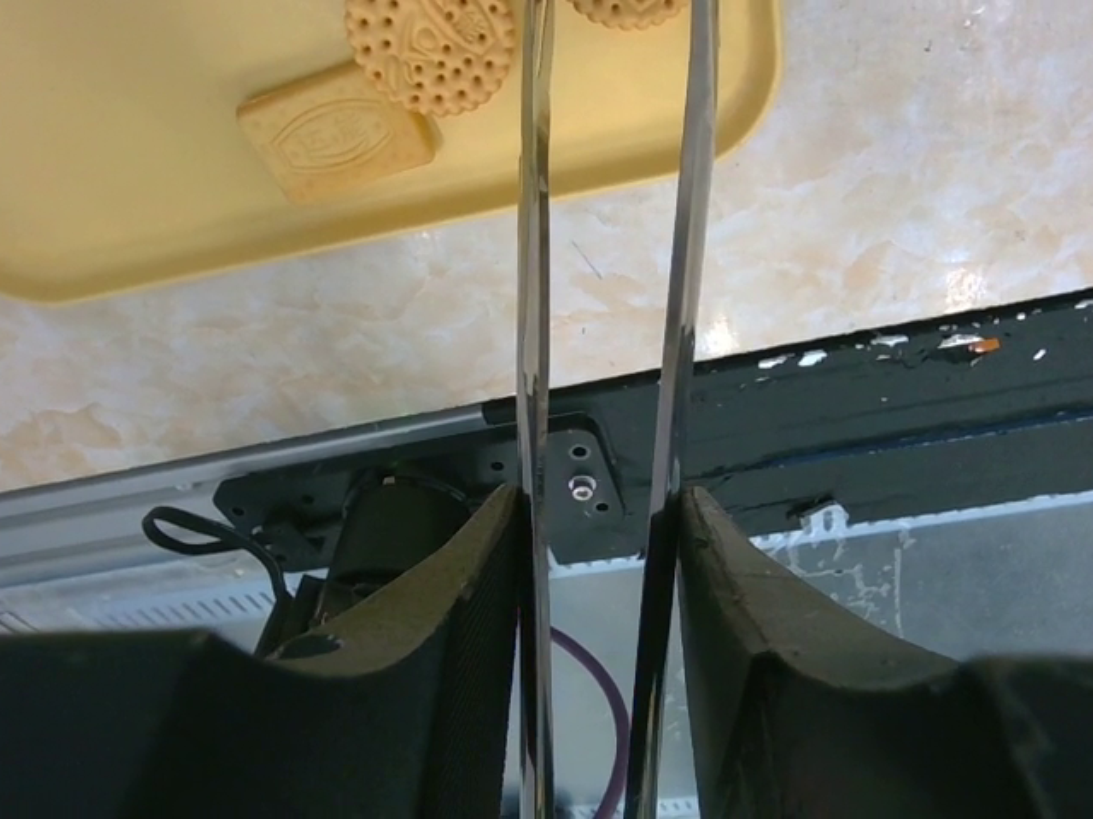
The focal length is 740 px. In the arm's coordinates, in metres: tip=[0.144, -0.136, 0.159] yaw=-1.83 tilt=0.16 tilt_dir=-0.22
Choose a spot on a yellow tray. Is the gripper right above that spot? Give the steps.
Yellow tray: pixel (64, 162)
Going straight down, the gripper lands at: (604, 190)
Offset right in the image ≈ -0.188 m
Offset up in the image ≈ 0.010 m
Image right, in the arm's axes = (cos(yaw), sin(yaw)) = (cos(-1.83), sin(-1.83)) = (-0.256, -0.967)
Image up, in the arm's axes = (-sin(yaw), cos(yaw)) = (0.967, -0.256)
Move = offset right × image right + offset up × image up = -0.188 × (-0.256, -0.967) + 0.010 × (0.967, -0.256) = (0.058, 0.179) m
Goal = tip + move = (0.144, -0.136) + (0.058, 0.179) = (0.202, 0.043) m
Distance to move = √(0.058² + 0.179²) = 0.188 m
Lined up (within 0.02 m)? 0.188 ≥ 0.02, so no
